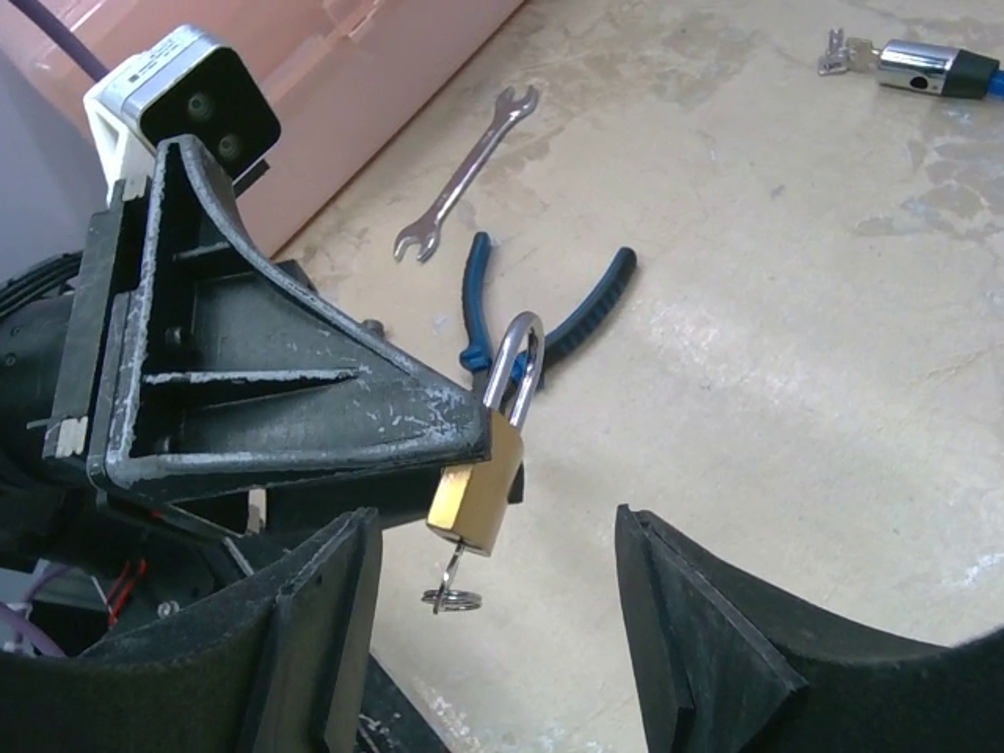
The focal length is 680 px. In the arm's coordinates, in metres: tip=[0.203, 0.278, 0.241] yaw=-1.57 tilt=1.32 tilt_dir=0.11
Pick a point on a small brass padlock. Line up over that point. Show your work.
Small brass padlock: pixel (469, 502)
Where the gripper would land: (677, 637)
Gap right in the picture ≈ -0.009 m
Gap up in the picture ≈ 0.003 m
Picture right, in the arm's axes = (cos(yaw), sin(yaw)) = (cos(-1.57), sin(-1.57)) = (0.001, -1.000)
Picture up, in the arm's axes = (-sin(yaw), cos(yaw)) = (1.000, 0.001)
Move = gap right × picture right + gap up × picture up = -0.009 × (0.001, -1.000) + 0.003 × (1.000, 0.001) = (0.003, 0.009) m
Goal = tip + move = (0.203, 0.278) + (0.003, 0.009) = (0.206, 0.287) m
Distance to move = √(0.003² + 0.009²) = 0.009 m
Lined up to begin with (within 0.02 m)? 0.009 < 0.02, so yes
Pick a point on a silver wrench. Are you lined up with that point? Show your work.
Silver wrench: pixel (419, 234)
Where the gripper would land: (677, 637)
Gap right in the picture ≈ -0.158 m
Gap up in the picture ≈ 0.293 m
Picture right, in the arm's axes = (cos(yaw), sin(yaw)) = (cos(-1.57), sin(-1.57)) = (0.001, -1.000)
Picture up, in the arm's axes = (-sin(yaw), cos(yaw)) = (1.000, 0.001)
Move = gap right × picture right + gap up × picture up = -0.158 × (0.001, -1.000) + 0.293 × (1.000, 0.001) = (0.293, 0.158) m
Goal = tip + move = (0.203, 0.278) + (0.293, 0.158) = (0.496, 0.436) m
Distance to move = √(0.293² + 0.158²) = 0.333 m
Lined up (within 0.02 m)? 0.333 ≥ 0.02, so no
